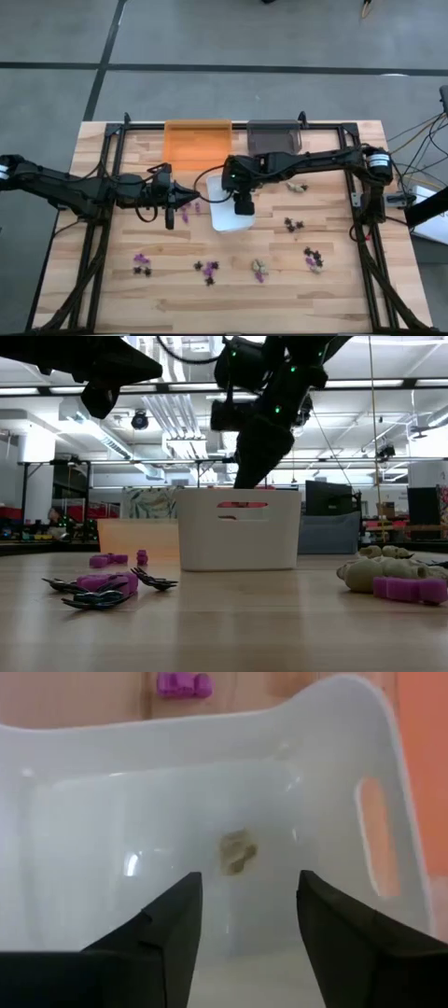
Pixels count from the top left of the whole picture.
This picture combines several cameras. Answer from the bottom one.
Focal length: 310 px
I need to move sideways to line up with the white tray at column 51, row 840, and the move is 4.5 inches to the left.
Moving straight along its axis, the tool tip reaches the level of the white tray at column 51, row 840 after 2.8 inches.
